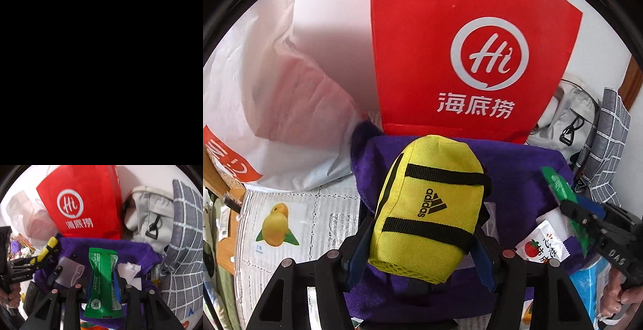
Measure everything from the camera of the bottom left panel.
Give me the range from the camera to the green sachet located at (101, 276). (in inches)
Depth: 4.2 inches.
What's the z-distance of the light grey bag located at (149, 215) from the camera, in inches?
Around 5.8 inches.
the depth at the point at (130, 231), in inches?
Around 10.0 inches.
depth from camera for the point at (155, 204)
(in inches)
Approximately 4.6 inches.
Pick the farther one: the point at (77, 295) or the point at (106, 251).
The point at (106, 251) sits farther back.
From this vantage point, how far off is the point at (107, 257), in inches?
Around 5.1 inches.
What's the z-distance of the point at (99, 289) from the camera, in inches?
It's about 3.8 inches away.
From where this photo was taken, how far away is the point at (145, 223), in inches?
It's about 6.5 inches away.
